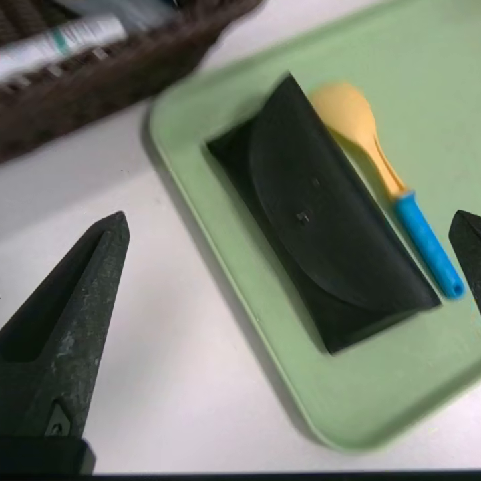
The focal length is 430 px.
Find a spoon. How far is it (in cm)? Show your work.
Position in the image: (341, 105)
Opposite edges: (326, 84), (456, 269)
Span in the image = sqrt((456 - 326)^2 + (269 - 84)^2) = 226 px
Actual span: about 15.8 cm
Depth = focal length * actual span / span in the image = 430 * 15.8 / 226 = 30.1 cm
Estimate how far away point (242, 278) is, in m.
0.277
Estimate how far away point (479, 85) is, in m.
0.332
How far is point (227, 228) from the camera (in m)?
0.284
